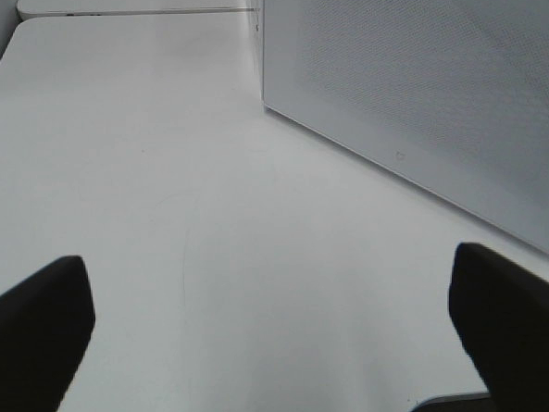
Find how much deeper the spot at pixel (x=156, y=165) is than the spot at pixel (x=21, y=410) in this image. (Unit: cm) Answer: 41 centimetres more distance.
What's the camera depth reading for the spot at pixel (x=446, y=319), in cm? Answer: Close to 39 centimetres.
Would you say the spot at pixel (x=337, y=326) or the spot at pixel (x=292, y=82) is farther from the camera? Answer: The spot at pixel (x=292, y=82), I'd say.
